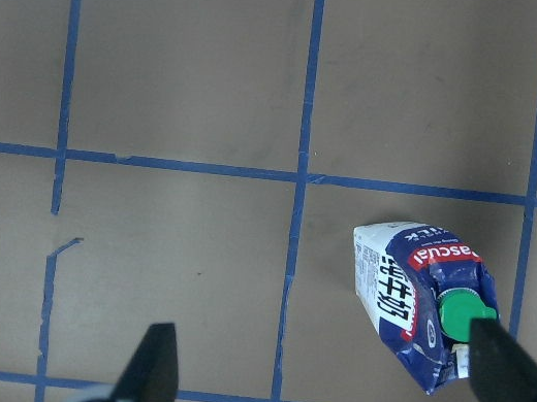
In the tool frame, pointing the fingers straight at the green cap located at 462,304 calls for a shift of 10.2 centimeters right and 5.3 centimeters down.
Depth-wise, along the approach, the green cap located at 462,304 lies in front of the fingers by 14.4 centimeters.
